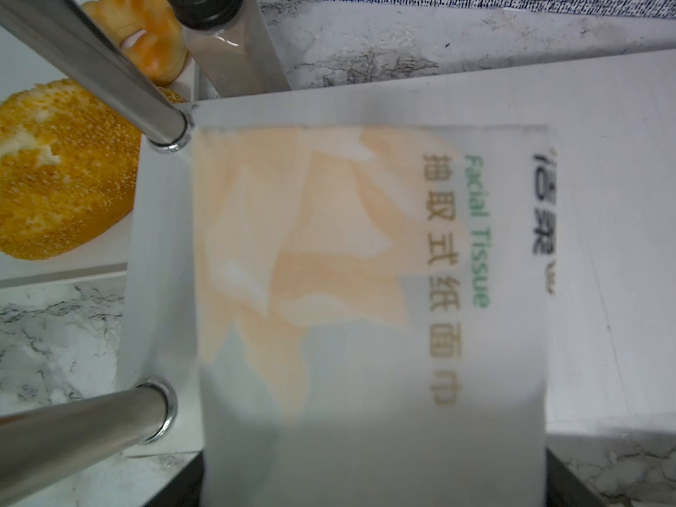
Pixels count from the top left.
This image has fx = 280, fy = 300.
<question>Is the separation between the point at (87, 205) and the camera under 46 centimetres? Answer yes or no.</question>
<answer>yes</answer>
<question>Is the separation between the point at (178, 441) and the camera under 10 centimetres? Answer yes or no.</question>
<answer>no</answer>
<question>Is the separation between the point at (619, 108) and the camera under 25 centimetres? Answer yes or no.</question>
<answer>yes</answer>
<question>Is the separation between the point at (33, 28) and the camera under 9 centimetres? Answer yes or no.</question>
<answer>no</answer>
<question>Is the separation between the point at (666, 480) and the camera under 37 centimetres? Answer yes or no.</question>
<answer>yes</answer>
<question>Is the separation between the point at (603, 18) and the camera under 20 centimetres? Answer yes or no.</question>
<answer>no</answer>
